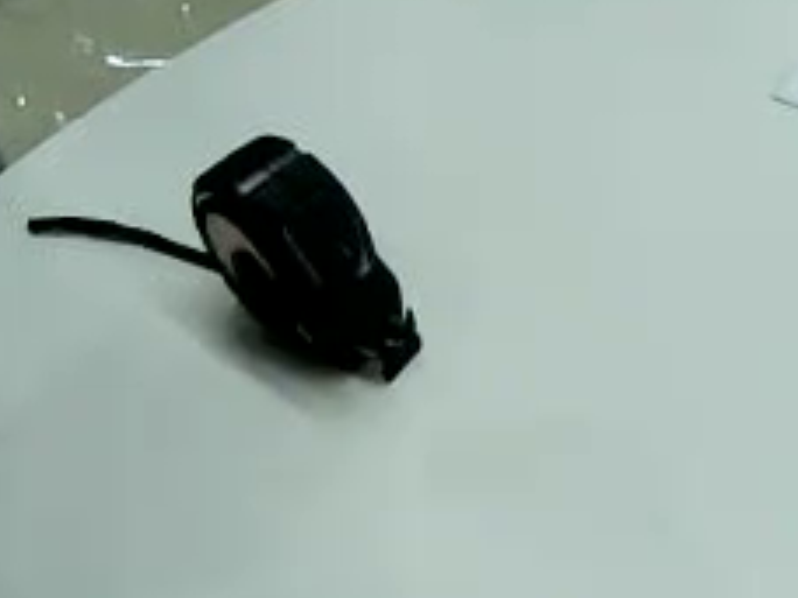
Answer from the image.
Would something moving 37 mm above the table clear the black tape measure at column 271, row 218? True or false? False.
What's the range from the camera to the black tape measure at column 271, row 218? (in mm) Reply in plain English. Roughly 274 mm.
